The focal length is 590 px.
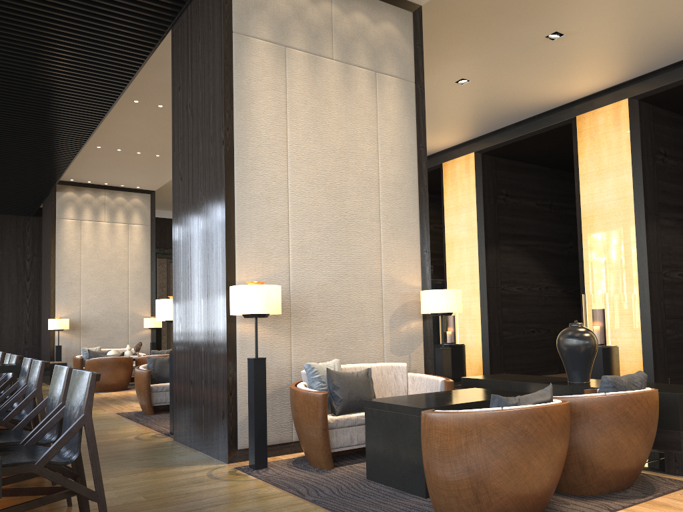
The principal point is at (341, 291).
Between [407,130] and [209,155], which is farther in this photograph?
[407,130]

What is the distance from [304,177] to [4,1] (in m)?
3.08

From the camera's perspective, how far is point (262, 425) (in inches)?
168

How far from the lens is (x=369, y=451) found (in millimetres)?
3856

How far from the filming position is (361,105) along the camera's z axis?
5.40m

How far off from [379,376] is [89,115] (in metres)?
5.65

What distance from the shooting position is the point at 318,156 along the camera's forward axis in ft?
16.7

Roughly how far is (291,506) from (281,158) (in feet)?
9.19

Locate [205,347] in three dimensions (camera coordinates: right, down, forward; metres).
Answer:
(-1.11, 0.47, 4.84)

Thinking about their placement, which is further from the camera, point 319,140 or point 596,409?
point 319,140

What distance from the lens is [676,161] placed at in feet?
29.0

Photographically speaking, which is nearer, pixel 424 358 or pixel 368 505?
pixel 368 505

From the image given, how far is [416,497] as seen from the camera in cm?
344

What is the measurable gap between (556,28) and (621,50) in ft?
3.88

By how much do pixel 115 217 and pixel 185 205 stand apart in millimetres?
8246

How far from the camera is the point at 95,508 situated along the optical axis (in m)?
3.38

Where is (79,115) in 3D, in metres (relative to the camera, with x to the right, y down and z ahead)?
(-3.50, -2.35, 7.90)

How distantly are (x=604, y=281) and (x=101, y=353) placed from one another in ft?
30.7

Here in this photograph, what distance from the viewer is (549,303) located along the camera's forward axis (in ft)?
38.1

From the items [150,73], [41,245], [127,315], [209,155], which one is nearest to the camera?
[209,155]

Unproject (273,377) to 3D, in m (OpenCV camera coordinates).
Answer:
(-0.54, 0.69, 4.72)

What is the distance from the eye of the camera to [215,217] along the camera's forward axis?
4707 millimetres

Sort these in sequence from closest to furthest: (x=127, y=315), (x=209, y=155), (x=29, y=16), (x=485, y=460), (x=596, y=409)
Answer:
(x=485, y=460) < (x=596, y=409) < (x=209, y=155) < (x=29, y=16) < (x=127, y=315)
